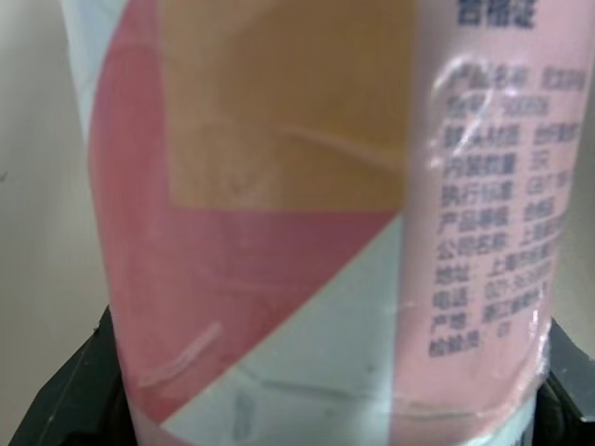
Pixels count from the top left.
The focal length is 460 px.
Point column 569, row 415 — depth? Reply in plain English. From the lens, point column 569, row 415 is about 6.0 centimeters away.
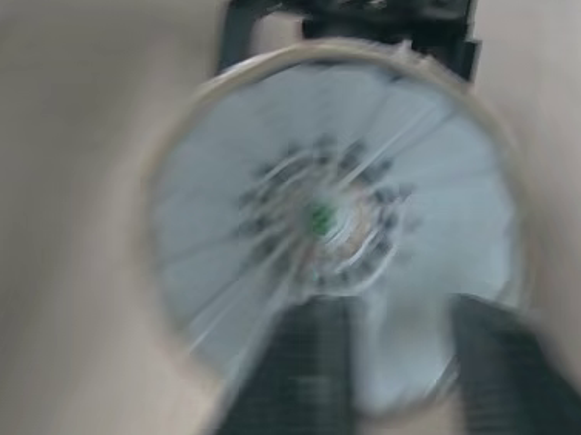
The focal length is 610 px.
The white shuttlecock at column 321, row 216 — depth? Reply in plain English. From the lens, the white shuttlecock at column 321, row 216 is about 13.1 centimeters away.
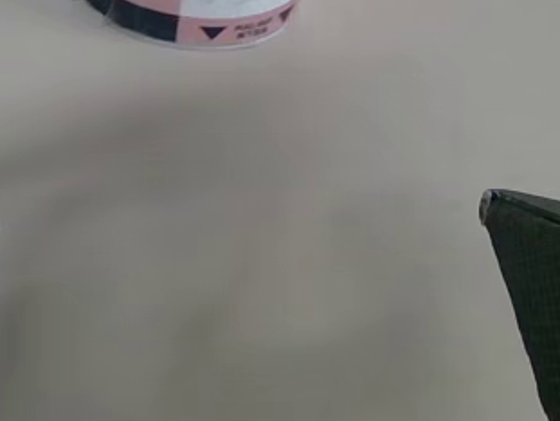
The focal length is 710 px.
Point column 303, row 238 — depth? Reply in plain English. From the lens, point column 303, row 238 is about 14.0 centimeters away.
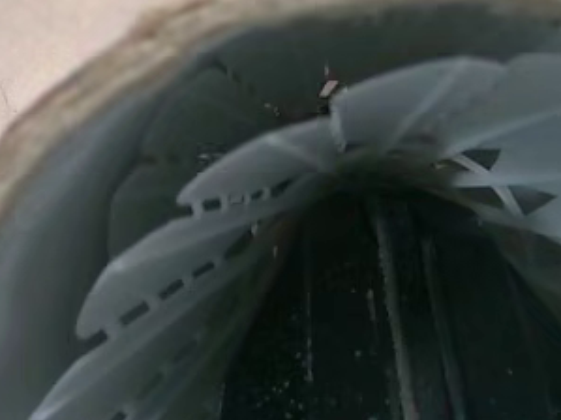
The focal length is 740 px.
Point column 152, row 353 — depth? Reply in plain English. From the lens, point column 152, row 353 is about 6.8 centimeters away.
